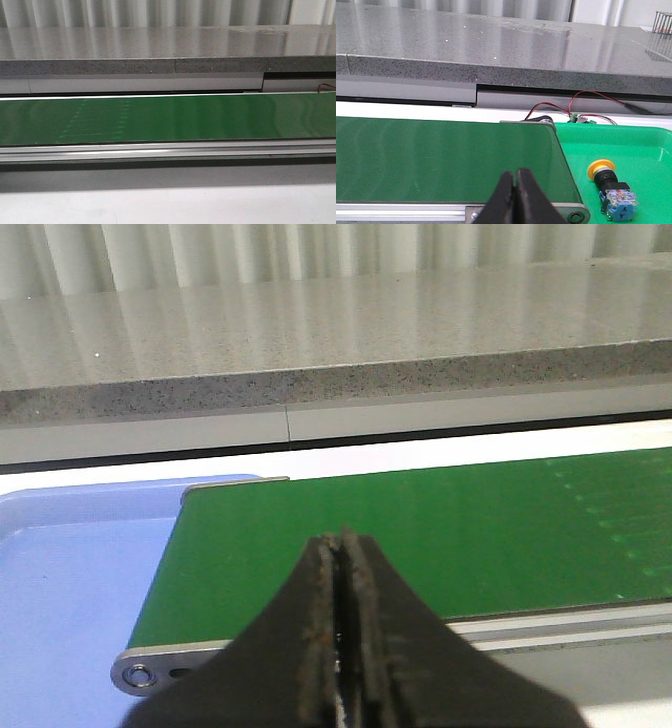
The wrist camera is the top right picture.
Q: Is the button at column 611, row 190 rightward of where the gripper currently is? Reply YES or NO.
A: YES
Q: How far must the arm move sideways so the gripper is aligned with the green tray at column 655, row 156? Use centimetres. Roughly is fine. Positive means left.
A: -22
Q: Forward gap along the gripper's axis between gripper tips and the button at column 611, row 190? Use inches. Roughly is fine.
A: 8
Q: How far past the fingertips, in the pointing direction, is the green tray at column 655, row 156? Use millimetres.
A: 315
